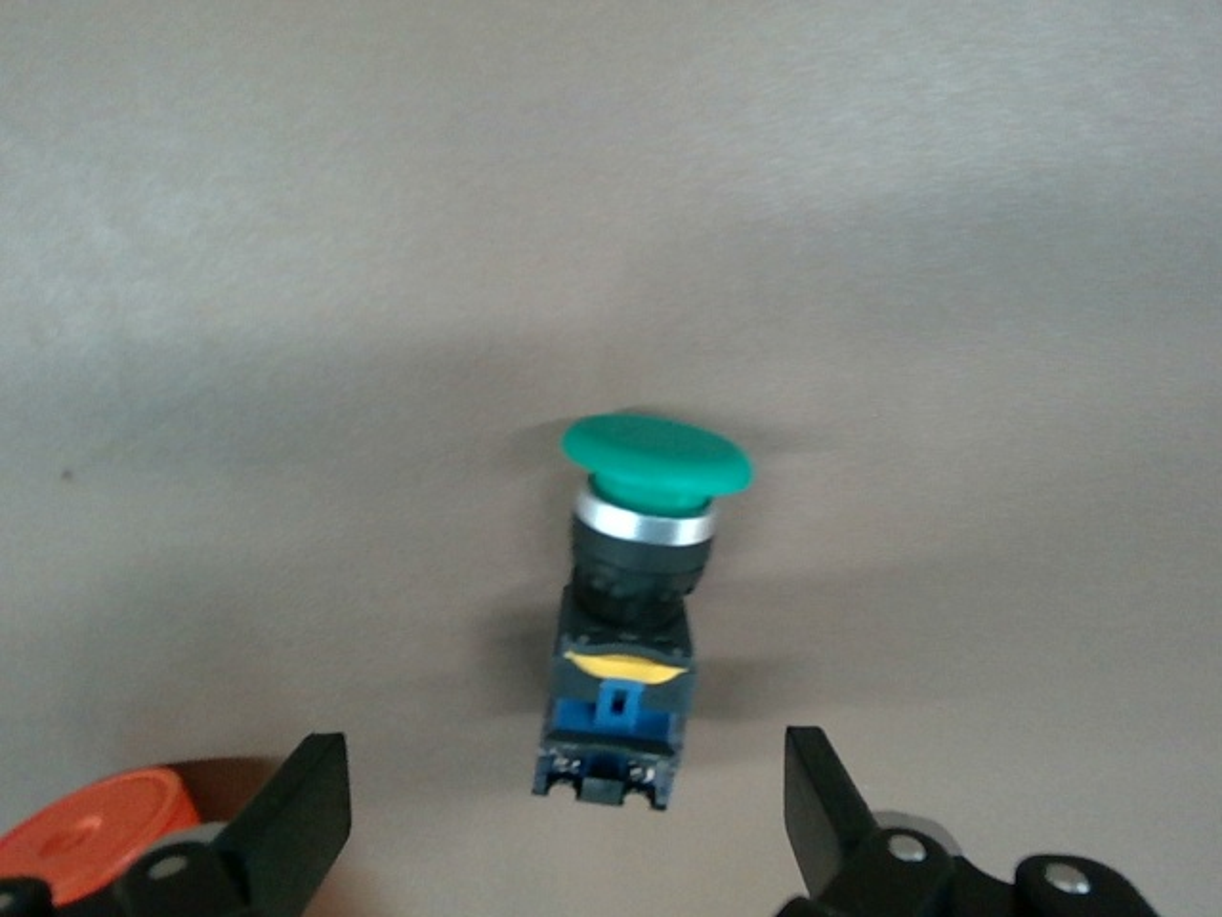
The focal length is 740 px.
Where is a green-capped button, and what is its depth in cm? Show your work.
Location: (640, 575)
Opposite edges: (627, 795), (660, 418)
Size in pixels = sqrt((660 - 627)**2 + (795 - 418)**2) = 378 px
Real size ~ 8.0 cm
Distance from the camera = focal length * real size / size in pixels = 740 * 8.0 / 378 = 15.7 cm
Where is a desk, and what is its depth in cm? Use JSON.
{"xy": [611, 191], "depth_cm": 15.2}
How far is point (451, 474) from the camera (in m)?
0.169
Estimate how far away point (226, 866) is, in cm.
10.9
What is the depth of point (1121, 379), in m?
0.163
